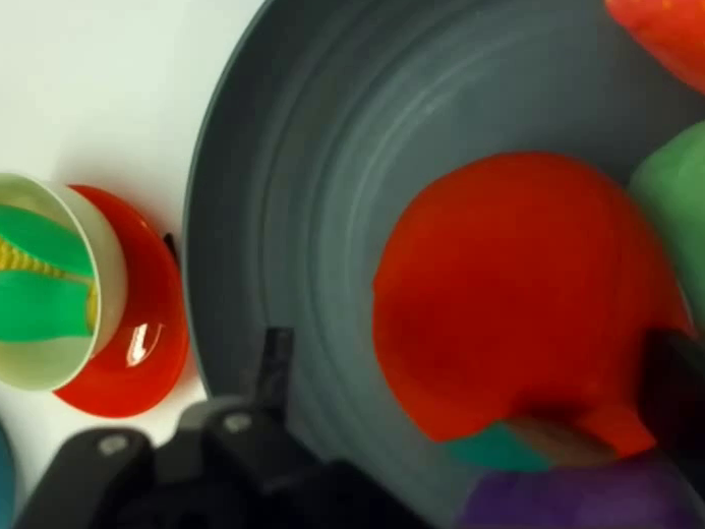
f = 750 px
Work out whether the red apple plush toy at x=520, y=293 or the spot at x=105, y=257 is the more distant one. The spot at x=105, y=257.
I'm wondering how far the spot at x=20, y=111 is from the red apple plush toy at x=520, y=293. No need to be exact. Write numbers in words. Twenty-three centimetres.
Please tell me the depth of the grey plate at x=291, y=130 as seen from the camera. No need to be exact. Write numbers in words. Twenty-four centimetres.
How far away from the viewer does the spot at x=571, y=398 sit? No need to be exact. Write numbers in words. Sixteen centimetres.
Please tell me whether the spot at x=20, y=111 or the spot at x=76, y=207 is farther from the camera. The spot at x=20, y=111.
